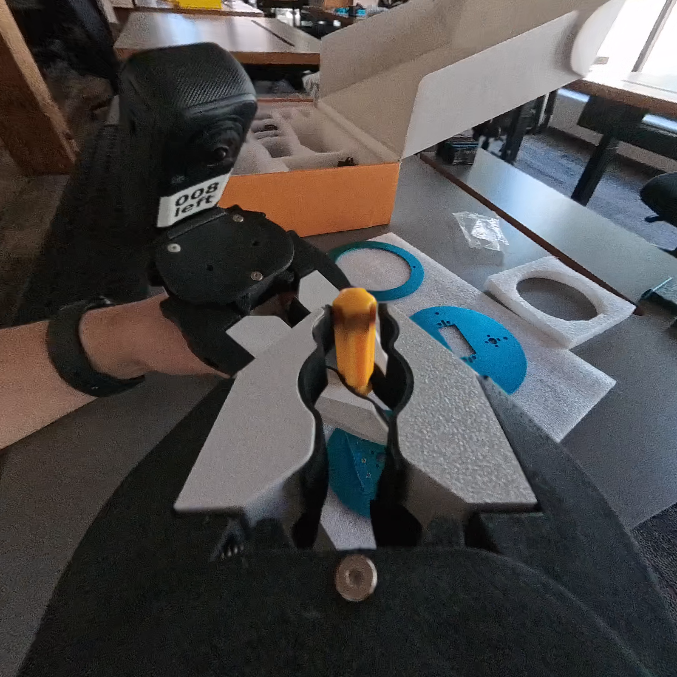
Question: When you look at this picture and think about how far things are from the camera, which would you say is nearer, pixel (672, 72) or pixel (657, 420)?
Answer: That would be pixel (657, 420).

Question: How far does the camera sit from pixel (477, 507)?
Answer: Somewhere near 2.4 inches.

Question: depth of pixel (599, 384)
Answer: Approximately 11.4 inches.

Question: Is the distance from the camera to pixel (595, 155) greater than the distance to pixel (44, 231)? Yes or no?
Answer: no

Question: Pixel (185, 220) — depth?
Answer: It's about 7.4 inches away.

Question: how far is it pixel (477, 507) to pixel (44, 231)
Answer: It comes to 91.5 inches.

